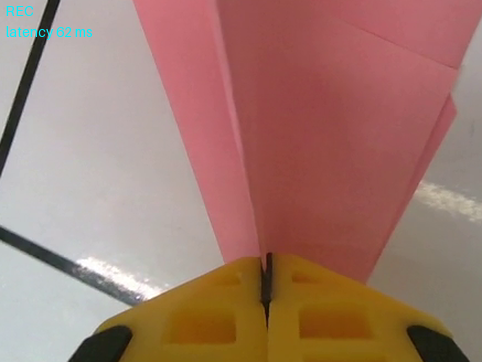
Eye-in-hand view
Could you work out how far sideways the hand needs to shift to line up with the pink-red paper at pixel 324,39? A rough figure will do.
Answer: Right: 14 millimetres.
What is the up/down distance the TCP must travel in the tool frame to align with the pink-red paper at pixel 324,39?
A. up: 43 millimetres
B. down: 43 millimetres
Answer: A
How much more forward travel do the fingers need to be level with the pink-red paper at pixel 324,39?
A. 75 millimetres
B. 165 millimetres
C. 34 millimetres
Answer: C
